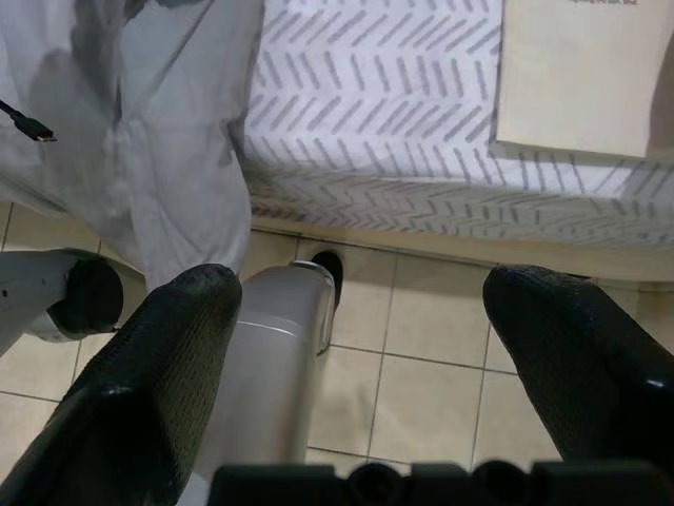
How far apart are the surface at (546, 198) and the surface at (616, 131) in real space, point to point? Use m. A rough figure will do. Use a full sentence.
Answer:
The 3D distance between the surface at (546, 198) and the surface at (616, 131) comes to 0.07 m.
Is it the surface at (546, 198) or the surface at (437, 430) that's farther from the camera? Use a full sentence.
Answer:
Out of the surface at (546, 198) and the surface at (437, 430), the one further from the camera is the surface at (437, 430).
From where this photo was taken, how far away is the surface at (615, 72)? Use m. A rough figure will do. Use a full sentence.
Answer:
In this image, the depth of the surface at (615, 72) is roughly 0.34 m.
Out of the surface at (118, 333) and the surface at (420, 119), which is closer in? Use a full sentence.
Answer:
Out of the surface at (118, 333) and the surface at (420, 119), closest to the camera is the surface at (118, 333).
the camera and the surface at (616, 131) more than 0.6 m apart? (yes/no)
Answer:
No
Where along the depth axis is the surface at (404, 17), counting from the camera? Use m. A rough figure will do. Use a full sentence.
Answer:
Along the camera's viewing axis, the surface at (404, 17) is 0.35 m out.
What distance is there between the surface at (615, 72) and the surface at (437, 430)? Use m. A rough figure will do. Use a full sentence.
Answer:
A string stretched from the surface at (615, 72) to the surface at (437, 430) would measure 0.62 m.
